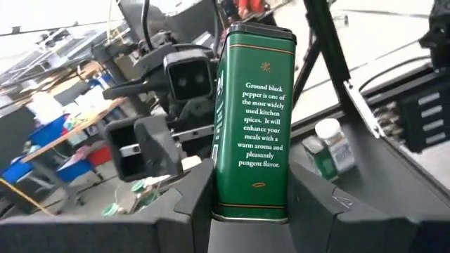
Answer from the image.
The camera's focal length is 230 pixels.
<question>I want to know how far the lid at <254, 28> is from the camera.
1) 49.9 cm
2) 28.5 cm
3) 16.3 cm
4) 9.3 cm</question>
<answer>4)</answer>
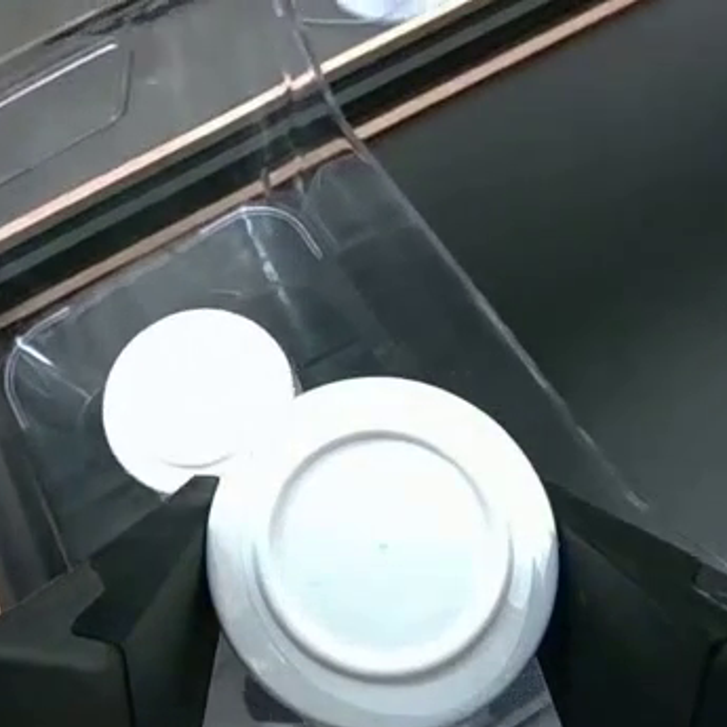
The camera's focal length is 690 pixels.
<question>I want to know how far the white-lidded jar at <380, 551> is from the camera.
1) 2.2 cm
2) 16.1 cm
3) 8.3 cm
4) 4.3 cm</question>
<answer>3)</answer>
